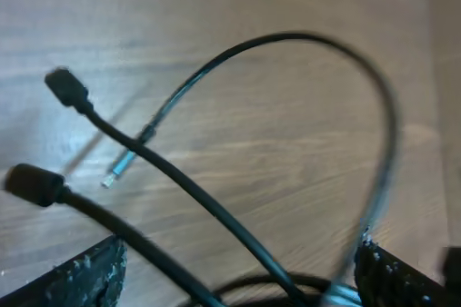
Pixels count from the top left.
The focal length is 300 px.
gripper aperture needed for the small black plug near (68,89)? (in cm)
2.6 centimetres
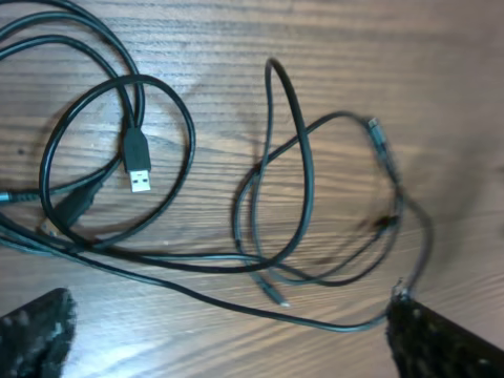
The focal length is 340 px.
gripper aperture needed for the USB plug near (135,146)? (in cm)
1.7 centimetres
